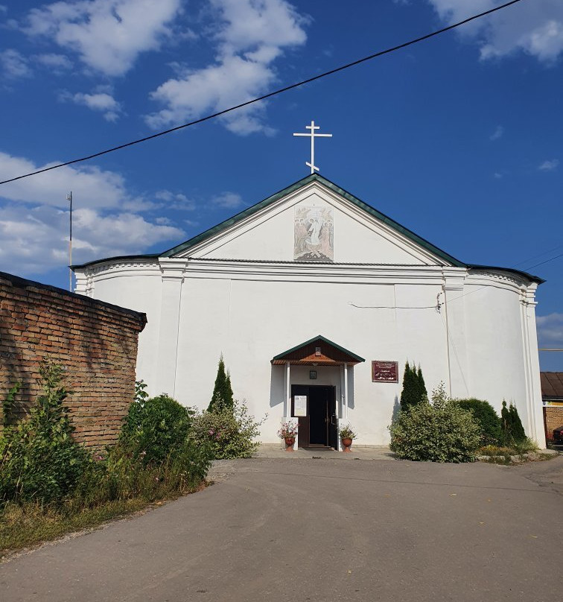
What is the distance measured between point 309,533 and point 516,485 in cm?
698

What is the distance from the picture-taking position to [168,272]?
68.2 ft

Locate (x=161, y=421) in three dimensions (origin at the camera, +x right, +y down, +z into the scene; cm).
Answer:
(-221, 223, 1018)

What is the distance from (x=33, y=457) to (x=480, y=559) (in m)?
5.57

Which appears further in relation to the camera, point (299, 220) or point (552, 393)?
point (552, 393)

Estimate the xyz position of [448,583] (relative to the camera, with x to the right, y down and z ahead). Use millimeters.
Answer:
(1514, 2560, 4977)

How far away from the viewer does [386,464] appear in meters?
14.9

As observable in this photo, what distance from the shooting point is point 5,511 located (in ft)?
21.6

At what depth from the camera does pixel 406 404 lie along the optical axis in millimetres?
19578

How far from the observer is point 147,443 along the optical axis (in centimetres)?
994

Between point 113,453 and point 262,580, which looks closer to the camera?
point 262,580

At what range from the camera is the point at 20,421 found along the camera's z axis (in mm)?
7449

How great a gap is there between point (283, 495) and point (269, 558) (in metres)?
4.22

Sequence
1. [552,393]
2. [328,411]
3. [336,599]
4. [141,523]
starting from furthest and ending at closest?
[552,393] → [328,411] → [141,523] → [336,599]

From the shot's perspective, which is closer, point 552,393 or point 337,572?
point 337,572

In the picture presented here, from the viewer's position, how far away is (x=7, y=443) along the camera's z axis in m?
7.01

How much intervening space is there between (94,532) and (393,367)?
49.7 ft

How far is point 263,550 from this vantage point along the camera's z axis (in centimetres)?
596

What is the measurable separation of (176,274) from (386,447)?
32.9 feet

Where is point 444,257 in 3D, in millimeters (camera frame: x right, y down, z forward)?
(6354, -1693, 21359)

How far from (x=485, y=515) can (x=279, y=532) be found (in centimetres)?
352

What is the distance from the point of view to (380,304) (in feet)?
68.8

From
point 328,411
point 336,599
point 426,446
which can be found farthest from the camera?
point 328,411
